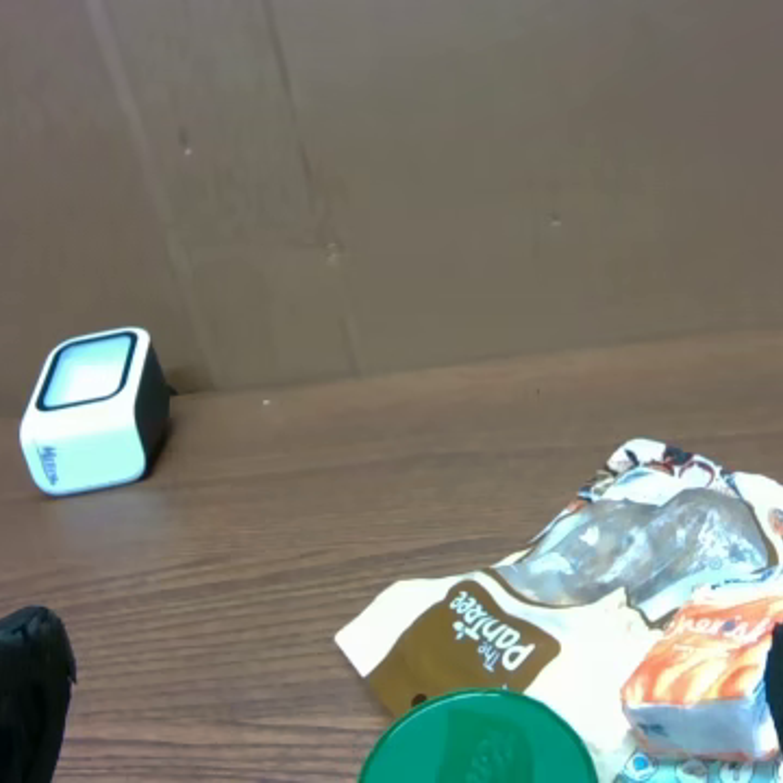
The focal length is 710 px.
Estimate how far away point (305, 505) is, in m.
0.475
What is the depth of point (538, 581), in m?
0.340
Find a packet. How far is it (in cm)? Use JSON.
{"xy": [542, 623], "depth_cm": 29.5}
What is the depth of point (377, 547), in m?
0.421
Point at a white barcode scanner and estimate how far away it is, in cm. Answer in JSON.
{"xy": [94, 425], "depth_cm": 52.4}
